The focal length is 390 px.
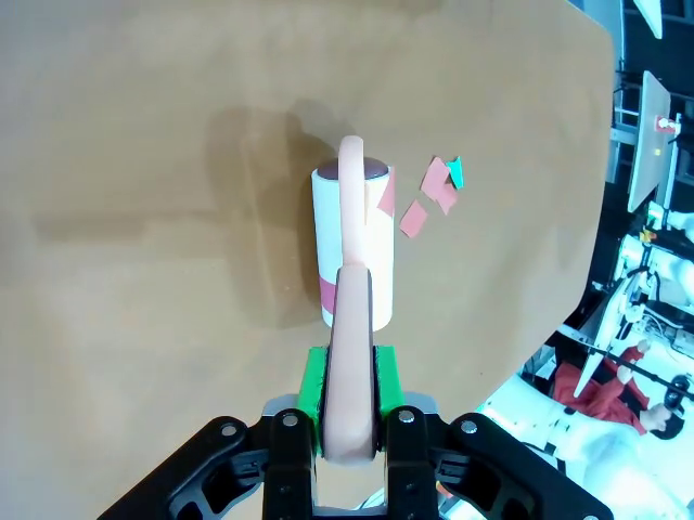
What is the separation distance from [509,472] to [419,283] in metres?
0.26

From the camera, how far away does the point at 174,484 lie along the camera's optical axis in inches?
3.07

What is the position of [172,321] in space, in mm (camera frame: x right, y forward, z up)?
(-97, 204, -31)

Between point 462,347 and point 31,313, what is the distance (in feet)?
1.37

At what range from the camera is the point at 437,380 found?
16.72 inches

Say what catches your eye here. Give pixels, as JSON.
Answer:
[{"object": "lint roller", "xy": [333, 233]}]

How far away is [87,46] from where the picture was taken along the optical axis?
0.13m

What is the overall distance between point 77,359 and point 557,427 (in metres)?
0.83

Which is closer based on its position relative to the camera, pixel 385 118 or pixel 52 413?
pixel 52 413

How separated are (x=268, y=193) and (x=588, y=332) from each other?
2067mm

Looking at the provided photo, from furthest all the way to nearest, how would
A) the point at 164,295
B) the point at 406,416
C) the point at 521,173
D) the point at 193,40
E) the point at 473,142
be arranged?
the point at 521,173 → the point at 473,142 → the point at 164,295 → the point at 193,40 → the point at 406,416

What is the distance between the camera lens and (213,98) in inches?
7.00

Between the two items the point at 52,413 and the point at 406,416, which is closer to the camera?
the point at 406,416

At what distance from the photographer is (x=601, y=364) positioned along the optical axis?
6.589ft

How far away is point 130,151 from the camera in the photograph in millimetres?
161

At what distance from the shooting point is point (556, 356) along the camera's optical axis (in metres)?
2.10

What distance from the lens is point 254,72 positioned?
0.607 ft

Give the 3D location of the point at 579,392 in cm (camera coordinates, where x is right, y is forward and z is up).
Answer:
(124.1, 176.6, -67.6)
